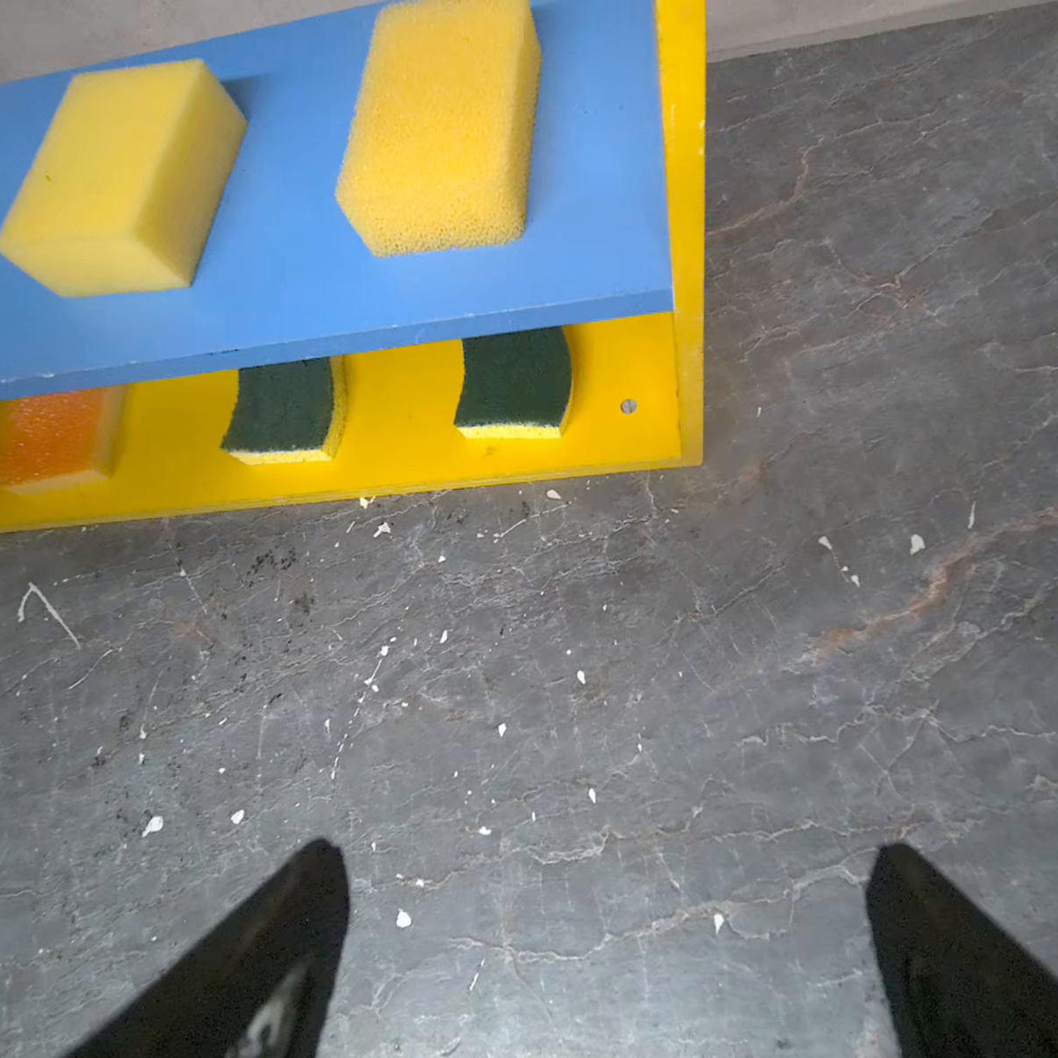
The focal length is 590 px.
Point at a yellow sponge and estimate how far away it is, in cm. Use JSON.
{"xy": [109, 218], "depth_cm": 24.4}
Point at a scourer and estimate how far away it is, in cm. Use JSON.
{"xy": [515, 398], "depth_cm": 35.3}
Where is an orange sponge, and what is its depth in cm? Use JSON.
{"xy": [62, 428], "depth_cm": 40.4}
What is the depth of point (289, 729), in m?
0.343
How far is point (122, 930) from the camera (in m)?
0.320
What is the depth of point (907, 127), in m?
0.417
